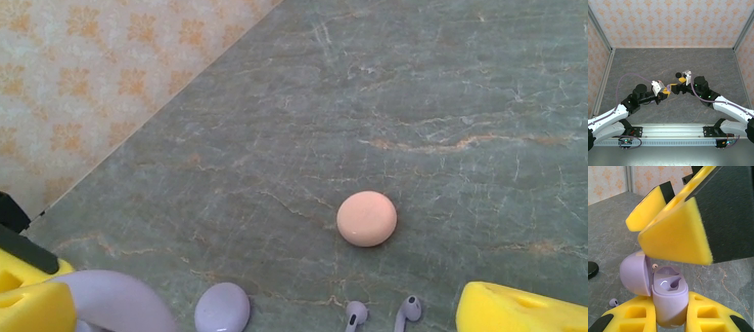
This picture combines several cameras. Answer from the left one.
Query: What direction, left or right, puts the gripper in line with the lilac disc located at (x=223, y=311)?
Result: Left, I think.
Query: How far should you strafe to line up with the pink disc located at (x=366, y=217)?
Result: Best guess: 8.3 centimeters to the right.
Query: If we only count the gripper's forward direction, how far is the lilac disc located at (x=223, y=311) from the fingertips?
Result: 16.7 centimeters more.
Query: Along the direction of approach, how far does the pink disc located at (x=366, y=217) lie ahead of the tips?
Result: 20.1 centimeters or so.
